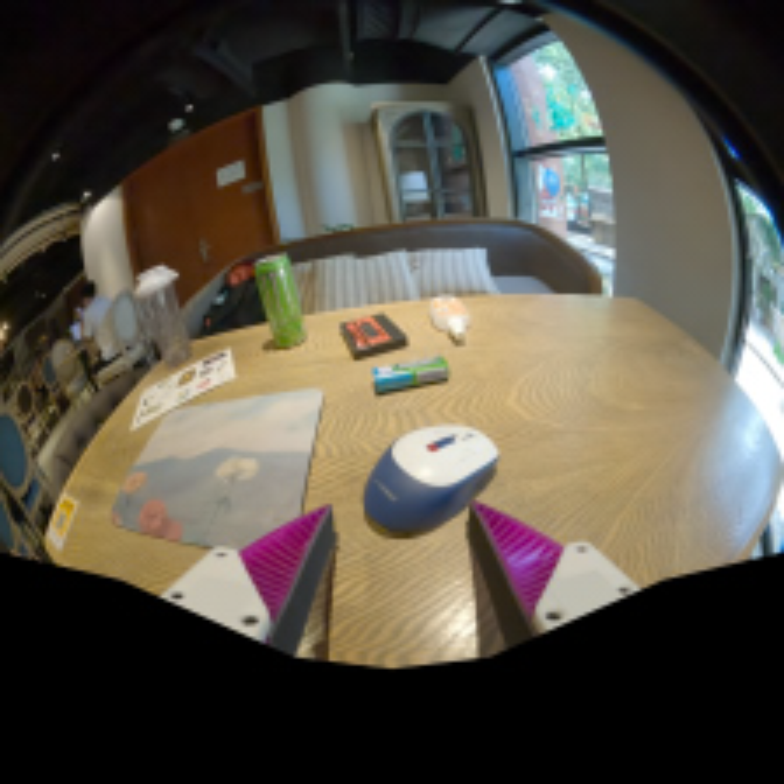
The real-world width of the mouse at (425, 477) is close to 0.069 m.
